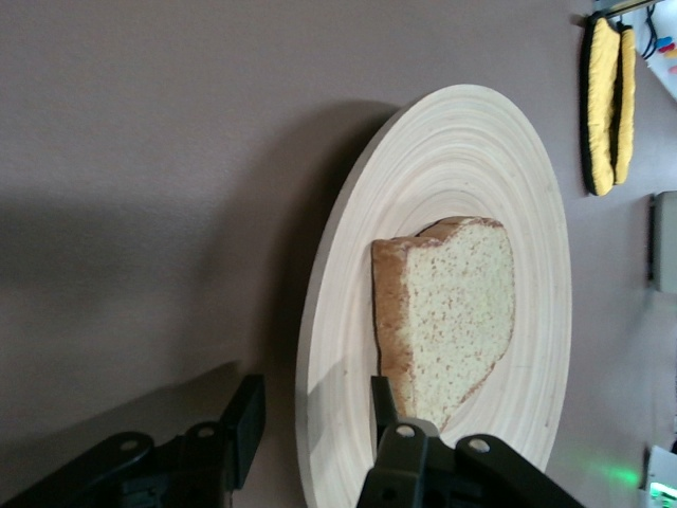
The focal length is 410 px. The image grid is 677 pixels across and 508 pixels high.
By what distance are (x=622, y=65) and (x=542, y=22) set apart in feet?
0.94

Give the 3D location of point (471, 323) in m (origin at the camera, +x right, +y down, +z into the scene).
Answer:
(0.081, 0.040, 0.255)

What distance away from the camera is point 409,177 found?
21.5cm

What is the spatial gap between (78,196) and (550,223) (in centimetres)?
33.0

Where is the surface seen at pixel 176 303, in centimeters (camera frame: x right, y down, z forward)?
(-6.3, 1.7, 15.6)

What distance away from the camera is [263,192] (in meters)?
0.18

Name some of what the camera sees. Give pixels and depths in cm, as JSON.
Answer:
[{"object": "bread", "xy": [455, 312], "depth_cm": 23.9}]

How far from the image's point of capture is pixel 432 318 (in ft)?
0.72

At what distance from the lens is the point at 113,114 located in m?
0.14

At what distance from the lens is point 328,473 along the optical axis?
17.1cm

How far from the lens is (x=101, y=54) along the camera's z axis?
0.14 metres

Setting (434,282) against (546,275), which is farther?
(546,275)

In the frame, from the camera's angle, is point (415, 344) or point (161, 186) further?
point (415, 344)

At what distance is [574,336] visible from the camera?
53.3cm

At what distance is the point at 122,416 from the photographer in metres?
0.14

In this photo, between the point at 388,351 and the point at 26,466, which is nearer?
the point at 26,466

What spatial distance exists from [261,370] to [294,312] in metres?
0.03

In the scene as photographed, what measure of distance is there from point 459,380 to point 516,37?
12.85 inches
